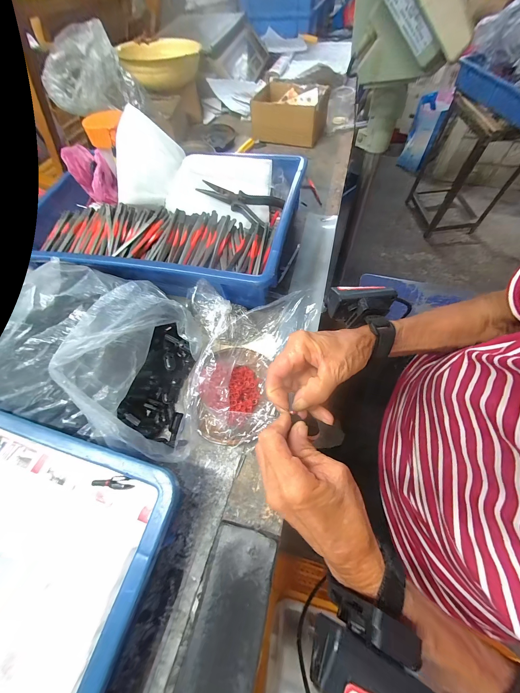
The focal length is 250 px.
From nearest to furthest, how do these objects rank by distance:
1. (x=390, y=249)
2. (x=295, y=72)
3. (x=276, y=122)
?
1. (x=276, y=122)
2. (x=295, y=72)
3. (x=390, y=249)

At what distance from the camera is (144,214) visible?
1.230ft

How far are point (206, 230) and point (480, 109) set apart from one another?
1252 millimetres

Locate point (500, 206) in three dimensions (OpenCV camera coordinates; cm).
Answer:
(134.3, -78.1, 136.3)

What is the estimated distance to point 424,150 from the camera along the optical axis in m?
1.422

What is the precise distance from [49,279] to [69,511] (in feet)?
0.788

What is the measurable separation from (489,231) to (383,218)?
48.7cm

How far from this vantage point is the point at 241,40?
0.737m

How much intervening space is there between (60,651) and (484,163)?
6.774 feet

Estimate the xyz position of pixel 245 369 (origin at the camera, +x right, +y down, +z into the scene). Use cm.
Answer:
(-1.7, 2.9, 30.3)

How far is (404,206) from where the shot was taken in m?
1.352

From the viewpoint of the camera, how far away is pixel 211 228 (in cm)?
35.9

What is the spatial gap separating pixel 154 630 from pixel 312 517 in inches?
7.55

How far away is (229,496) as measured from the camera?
0.257m

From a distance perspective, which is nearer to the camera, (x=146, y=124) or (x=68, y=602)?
(x=68, y=602)

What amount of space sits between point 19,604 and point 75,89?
29.98 inches

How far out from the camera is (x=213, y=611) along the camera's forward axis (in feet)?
0.679

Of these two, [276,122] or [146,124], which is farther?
[276,122]

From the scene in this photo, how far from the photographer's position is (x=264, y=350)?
0.335m

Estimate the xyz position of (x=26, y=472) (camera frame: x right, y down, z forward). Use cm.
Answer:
(-26.4, 14.4, 28.2)

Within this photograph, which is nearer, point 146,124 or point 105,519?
point 105,519

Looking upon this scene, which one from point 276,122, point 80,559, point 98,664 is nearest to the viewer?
point 98,664

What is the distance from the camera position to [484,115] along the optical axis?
0.896 metres
